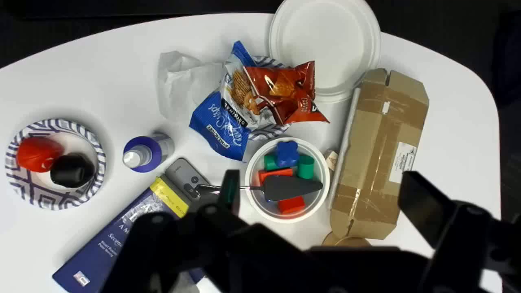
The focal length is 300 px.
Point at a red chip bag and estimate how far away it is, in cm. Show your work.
Position in the image: (283, 84)
Edges: (284, 68), (289, 123)
Size in pixels = √((289 − 284)² + (123 − 68)²) = 55 px
Physical size ≈ 8.9 cm
Distance from the camera = focal length × physical size / size in pixels = 300 × 8.9 / 55 = 48.5 cm
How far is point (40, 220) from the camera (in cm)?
52.5
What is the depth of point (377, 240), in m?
0.633
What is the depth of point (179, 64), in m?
0.524
